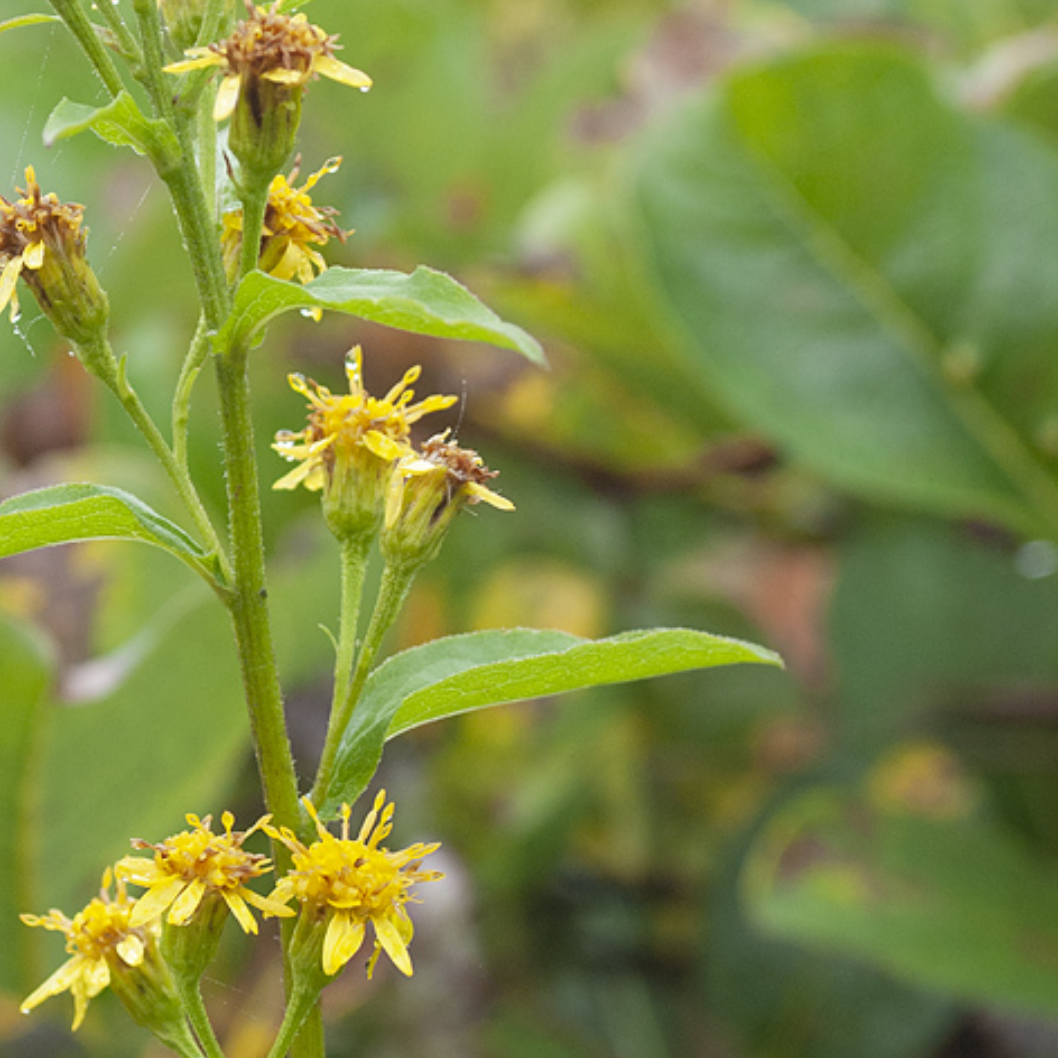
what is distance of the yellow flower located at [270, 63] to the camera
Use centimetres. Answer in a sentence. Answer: That's 22.3 cm.
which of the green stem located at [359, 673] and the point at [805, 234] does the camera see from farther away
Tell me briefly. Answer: The point at [805, 234], by depth.
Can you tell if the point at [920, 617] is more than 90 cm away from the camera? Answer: No
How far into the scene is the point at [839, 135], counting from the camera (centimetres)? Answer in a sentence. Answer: The depth is 32.8 cm.
